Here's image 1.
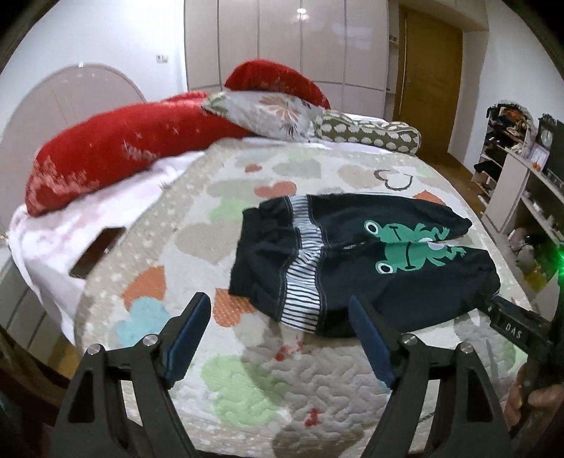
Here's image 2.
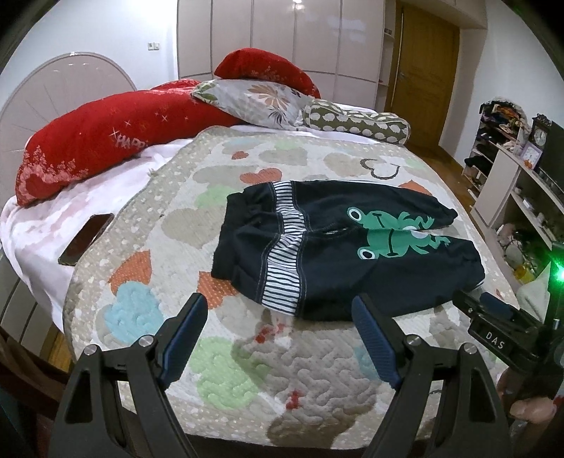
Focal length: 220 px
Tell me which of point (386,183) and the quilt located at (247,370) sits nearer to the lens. The quilt located at (247,370).
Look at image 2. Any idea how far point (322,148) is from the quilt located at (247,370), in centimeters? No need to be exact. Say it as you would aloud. Fifty-eight centimetres.
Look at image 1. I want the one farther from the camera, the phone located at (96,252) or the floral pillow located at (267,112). The floral pillow.
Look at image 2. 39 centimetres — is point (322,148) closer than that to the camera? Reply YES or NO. NO.
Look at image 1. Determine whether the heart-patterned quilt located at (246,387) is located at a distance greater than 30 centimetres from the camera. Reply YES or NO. NO.
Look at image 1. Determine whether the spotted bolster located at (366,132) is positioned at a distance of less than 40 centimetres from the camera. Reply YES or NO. NO.
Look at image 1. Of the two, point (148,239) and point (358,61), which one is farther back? Point (358,61).
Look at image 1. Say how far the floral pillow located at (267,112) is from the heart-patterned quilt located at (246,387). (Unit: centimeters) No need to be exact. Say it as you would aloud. Seventy-eight centimetres.
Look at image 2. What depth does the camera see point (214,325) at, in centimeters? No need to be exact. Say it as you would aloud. Twenty-two centimetres.
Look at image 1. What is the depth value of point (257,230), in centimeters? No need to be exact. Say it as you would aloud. Thirty-three centimetres.
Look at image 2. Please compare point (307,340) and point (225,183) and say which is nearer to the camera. Point (307,340).
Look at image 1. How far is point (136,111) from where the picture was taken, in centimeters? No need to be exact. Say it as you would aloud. Fifty-four centimetres.
